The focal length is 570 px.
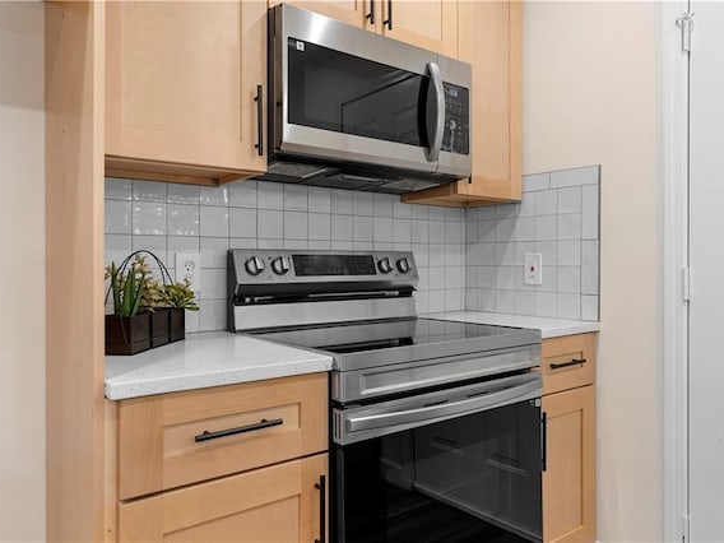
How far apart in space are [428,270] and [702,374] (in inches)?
41.3

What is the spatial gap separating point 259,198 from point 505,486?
120cm

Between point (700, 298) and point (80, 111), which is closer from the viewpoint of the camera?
point (80, 111)

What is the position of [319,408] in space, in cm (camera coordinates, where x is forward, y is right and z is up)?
(132, -10, -32)

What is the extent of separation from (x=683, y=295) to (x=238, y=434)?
145cm

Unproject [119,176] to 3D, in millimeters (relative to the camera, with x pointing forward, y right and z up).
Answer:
(1623, -688, 269)

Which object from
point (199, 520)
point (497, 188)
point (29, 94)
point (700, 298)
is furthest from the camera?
point (497, 188)

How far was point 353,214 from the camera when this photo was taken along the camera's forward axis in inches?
84.5

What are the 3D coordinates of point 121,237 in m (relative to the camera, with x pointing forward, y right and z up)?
(1.64, -0.69, 0.10)

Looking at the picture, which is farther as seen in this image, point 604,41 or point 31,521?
point 604,41

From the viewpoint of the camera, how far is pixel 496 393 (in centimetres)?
166

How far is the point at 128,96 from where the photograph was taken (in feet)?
4.46

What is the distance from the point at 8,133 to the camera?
55.0 inches

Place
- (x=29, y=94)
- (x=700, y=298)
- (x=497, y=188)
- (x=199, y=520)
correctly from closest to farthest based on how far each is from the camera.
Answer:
(x=199, y=520), (x=29, y=94), (x=700, y=298), (x=497, y=188)

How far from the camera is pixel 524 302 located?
7.48 ft

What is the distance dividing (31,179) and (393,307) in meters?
1.25

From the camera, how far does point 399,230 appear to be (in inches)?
90.1

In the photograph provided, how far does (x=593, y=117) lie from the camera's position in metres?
2.05

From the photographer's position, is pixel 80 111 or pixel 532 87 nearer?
pixel 80 111

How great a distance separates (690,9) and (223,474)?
193 centimetres

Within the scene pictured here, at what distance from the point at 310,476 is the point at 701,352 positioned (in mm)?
1293

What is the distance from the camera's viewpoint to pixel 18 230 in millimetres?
1410

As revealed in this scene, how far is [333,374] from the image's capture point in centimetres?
134
